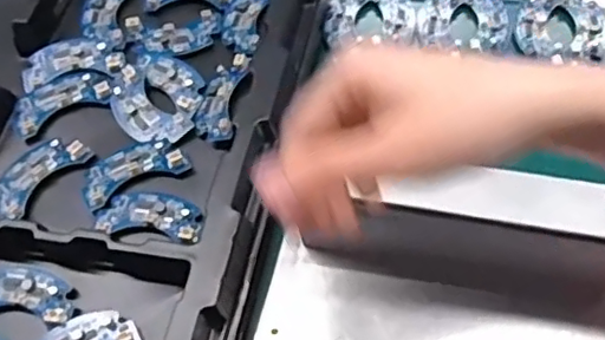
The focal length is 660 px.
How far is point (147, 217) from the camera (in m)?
0.382
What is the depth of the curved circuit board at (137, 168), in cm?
40.0
